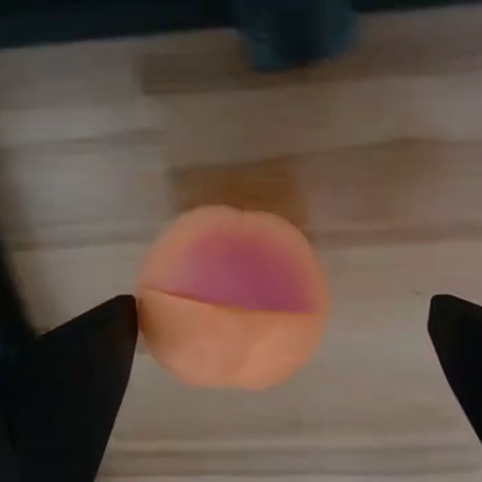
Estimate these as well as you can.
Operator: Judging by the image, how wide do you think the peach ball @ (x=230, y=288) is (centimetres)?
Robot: 5.0
